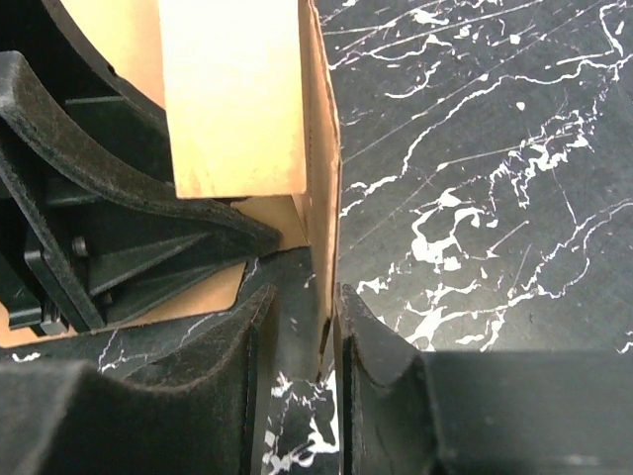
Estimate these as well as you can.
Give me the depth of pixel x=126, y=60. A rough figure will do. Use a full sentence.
Pixel x=126, y=60 is at a depth of 0.26 m.
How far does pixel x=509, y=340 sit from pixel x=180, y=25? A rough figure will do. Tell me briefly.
Straight-line distance, pixel x=180, y=25 to pixel x=509, y=340: 0.18 m.
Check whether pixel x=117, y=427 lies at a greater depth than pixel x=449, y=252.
no
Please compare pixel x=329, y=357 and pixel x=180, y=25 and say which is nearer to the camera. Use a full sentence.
Of pixel x=329, y=357 and pixel x=180, y=25, the shallower in depth is pixel x=180, y=25.
